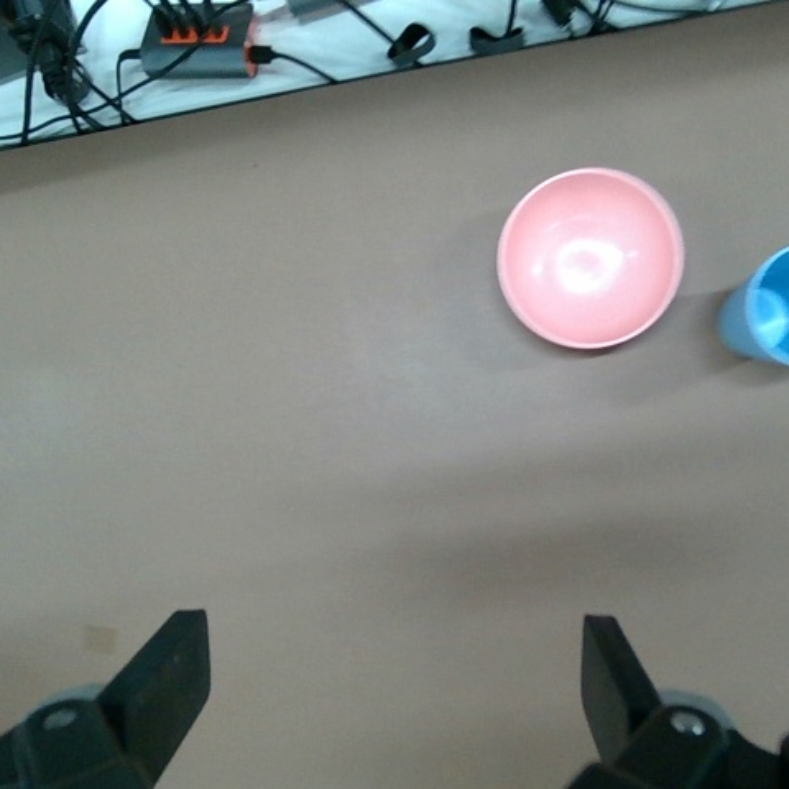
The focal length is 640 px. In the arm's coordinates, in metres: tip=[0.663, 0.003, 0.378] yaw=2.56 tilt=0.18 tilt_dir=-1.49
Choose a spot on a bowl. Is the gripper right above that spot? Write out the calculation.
Bowl: pixel (590, 247)
Where the gripper would land: (476, 476)
Gap right in the picture: about 0.098 m
Gap up in the picture: about 0.189 m
Picture right, in the arm's axes = (cos(yaw), sin(yaw)) = (cos(2.56), sin(2.56)) = (-0.836, 0.549)
Picture up, in the arm's axes = (-sin(yaw), cos(yaw)) = (-0.549, -0.836)
Move = gap right * picture right + gap up * picture up = 0.098 * (-0.836, 0.549) + 0.189 * (-0.549, -0.836) = (-0.186, -0.104) m
New position = tip + move = (0.663, 0.003) + (-0.186, -0.104) = (0.477, -0.101) m
Length of the move = sqrt((-0.186)^2 + (-0.104)^2) = 0.213 m
Lined up (within 0.02 m)? 0.213 >= 0.02, so no
